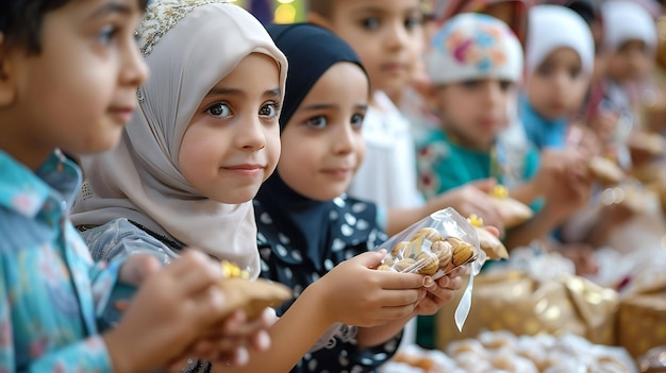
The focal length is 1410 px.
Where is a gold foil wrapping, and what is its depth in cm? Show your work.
Position in the image: (535, 308)
Edge pixels: (439, 312), (618, 304)
Apparent size = √((618 − 439)² + (312 − 304)²) = 179 px
Physical size ≈ 27.6 cm
Distance = focal length × physical size ÷ apparent size = 1410 × 27.6 ÷ 179 = 217.4 cm
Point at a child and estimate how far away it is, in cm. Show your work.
Position in the image: (479, 124)
Edge pixels: (431, 344), (463, 16)
Apparent size = √((463 − 431)² + (344 − 16)²) = 330 px
Physical size ≈ 59.2 cm
Distance = focal length × physical size ÷ apparent size = 1410 × 59.2 ÷ 330 = 252.9 cm
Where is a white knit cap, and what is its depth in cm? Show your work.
Position in the image: (473, 50)
Edge pixels: (428, 52), (521, 49)
Apparent size = √((521 − 428)² + (52 − 49)²) = 93 px
Physical size ≈ 16.9 cm
Distance = focal length × physical size ÷ apparent size = 1410 × 16.9 ÷ 93 = 256.2 cm
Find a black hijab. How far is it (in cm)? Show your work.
Position in the image: (277, 196)
Edge pixels: (304, 23), (315, 270)
Apparent size = √((315 − 304)² + (270 − 23)²) = 247 px
Physical size ≈ 30.9 cm
Distance = focal length × physical size ÷ apparent size = 1410 × 30.9 ÷ 247 = 176.4 cm
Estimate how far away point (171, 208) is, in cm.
157.9
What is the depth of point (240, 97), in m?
1.54
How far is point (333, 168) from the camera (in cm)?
174.2
